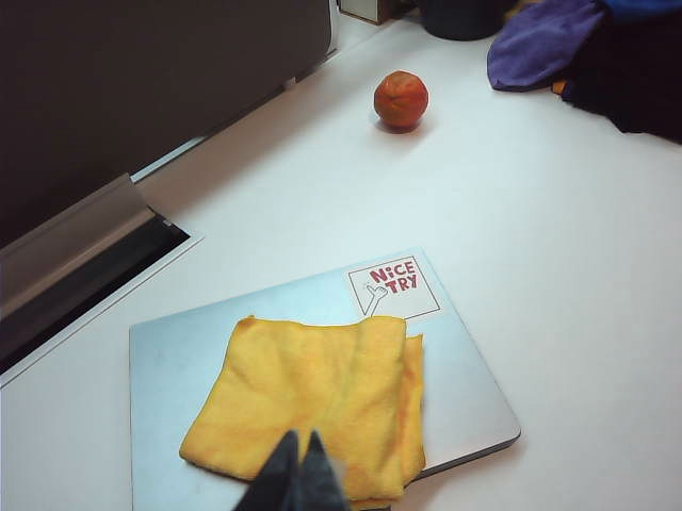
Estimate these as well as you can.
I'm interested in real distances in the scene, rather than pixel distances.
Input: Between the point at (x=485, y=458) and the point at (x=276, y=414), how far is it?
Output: 7.2 inches
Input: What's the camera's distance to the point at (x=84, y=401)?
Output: 18.5 inches
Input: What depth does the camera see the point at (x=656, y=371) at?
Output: 18.2 inches
